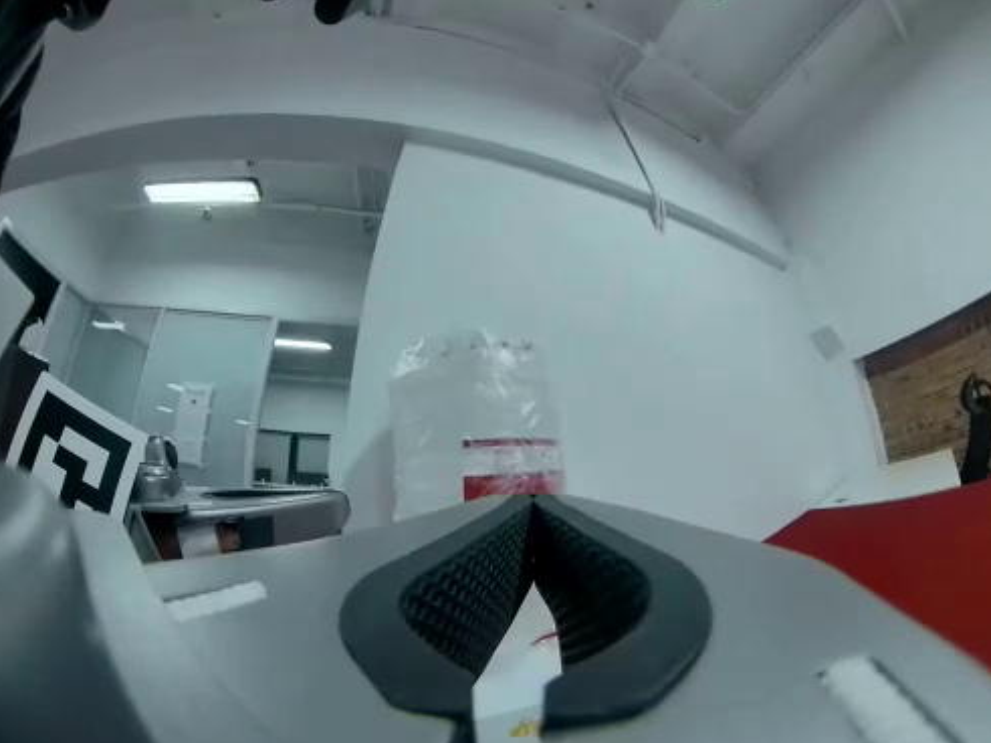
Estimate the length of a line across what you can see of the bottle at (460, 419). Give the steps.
Actual span ≈ 22.3 cm
Opposite edges: (392, 431), (552, 405)
Span in the image = sqrt((552 - 392)^2 + (431 - 405)^2) = 162 px
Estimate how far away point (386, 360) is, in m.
0.593
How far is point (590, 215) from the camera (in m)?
1.022
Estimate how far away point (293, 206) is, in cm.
183.1
